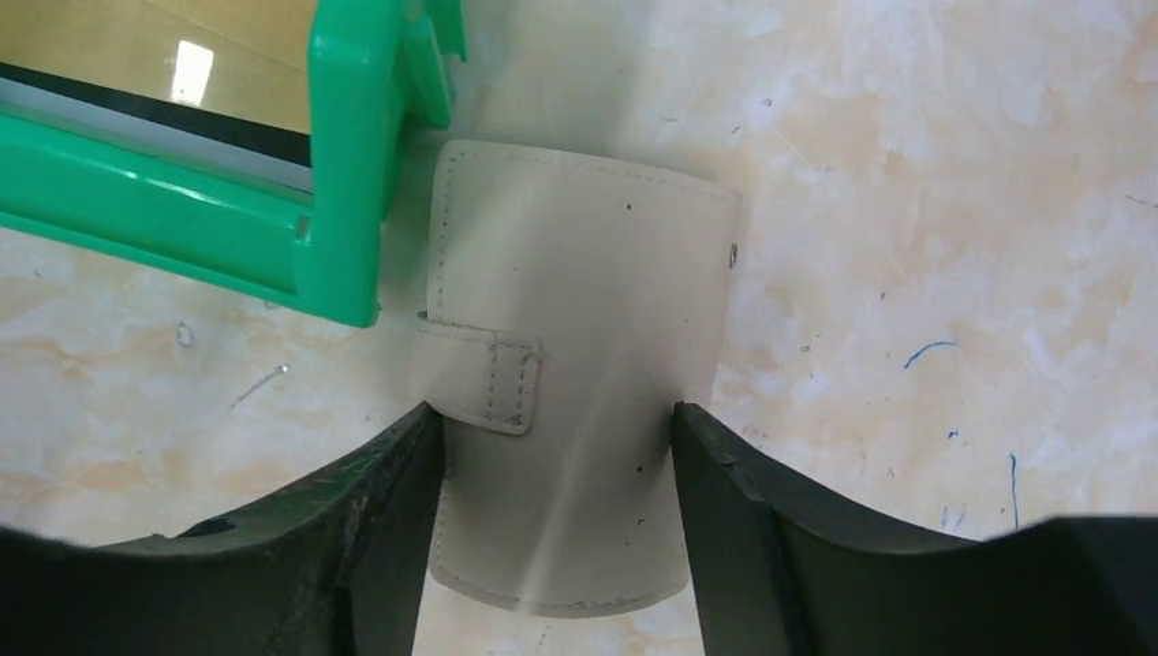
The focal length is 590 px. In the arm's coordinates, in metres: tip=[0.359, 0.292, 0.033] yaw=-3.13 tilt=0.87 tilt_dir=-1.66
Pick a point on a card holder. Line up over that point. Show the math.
Card holder: at (567, 395)
Going straight down, the gripper lands at: (563, 413)
Error right in the image ≈ 0.000 m
Error up in the image ≈ 0.006 m
Image right, in the arm's axes = (cos(yaw), sin(yaw)) = (cos(-3.13), sin(-3.13)) = (-1.000, -0.012)
Image up, in the arm's axes = (-sin(yaw), cos(yaw)) = (0.012, -1.000)
Move = error right * image right + error up * image up = 0.000 * (-1.000, -0.012) + 0.006 * (0.012, -1.000) = (0.000, -0.006) m
Goal = tip + move = (0.359, 0.292) + (0.000, -0.006) = (0.359, 0.286) m
Distance to move = sqrt(0.000^2 + (-0.006)^2) = 0.006 m
Already lined up (within 0.02 m)? 0.006 < 0.02, so yes
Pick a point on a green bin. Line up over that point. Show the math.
Green bin: at (340, 176)
Going straight down, the gripper lands at: (563, 413)
Error right in the image ≈ -0.041 m
Error up in the image ≈ 0.044 m
Image right, in the arm's axes = (cos(yaw), sin(yaw)) = (cos(-3.13), sin(-3.13)) = (-1.000, -0.012)
Image up, in the arm's axes = (-sin(yaw), cos(yaw)) = (0.012, -1.000)
Move = error right * image right + error up * image up = -0.041 * (-1.000, -0.012) + 0.044 * (0.012, -1.000) = (0.042, -0.044) m
Goal = tip + move = (0.359, 0.292) + (0.042, -0.044) = (0.401, 0.248) m
Distance to move = sqrt(0.042^2 + (-0.044)^2) = 0.061 m
Already lined up (within 0.02 m)? 0.061 >= 0.02, so no
